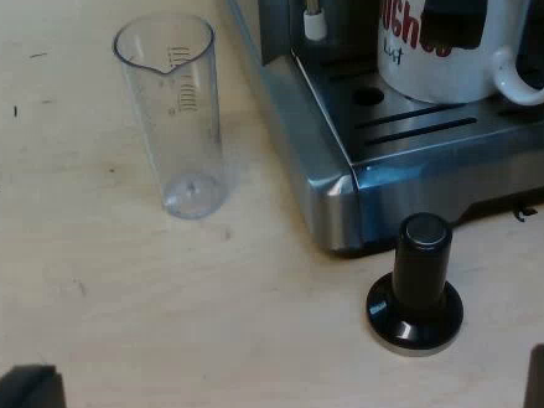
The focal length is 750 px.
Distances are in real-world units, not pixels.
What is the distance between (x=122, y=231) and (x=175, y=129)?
0.272 ft

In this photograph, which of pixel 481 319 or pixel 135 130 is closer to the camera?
pixel 481 319

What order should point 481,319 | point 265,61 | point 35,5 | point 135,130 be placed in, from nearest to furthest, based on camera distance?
point 481,319
point 265,61
point 135,130
point 35,5

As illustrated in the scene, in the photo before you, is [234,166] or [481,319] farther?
[234,166]

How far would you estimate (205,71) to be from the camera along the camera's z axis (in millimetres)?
386

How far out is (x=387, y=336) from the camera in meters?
0.38

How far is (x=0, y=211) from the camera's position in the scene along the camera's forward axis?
467 millimetres

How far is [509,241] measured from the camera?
0.43 meters

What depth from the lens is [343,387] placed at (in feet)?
1.20

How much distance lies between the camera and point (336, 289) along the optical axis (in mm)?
410

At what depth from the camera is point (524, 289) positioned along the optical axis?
40.5 cm

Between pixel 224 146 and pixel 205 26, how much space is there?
0.12 metres

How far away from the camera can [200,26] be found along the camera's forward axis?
39.9 centimetres

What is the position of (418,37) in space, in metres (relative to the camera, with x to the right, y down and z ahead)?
(0.077, -0.088, 0.405)

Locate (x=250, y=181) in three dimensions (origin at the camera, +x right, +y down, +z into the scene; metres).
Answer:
(-0.013, -0.014, 0.475)

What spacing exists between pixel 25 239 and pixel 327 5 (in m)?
0.23

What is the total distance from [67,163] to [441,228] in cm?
26.2
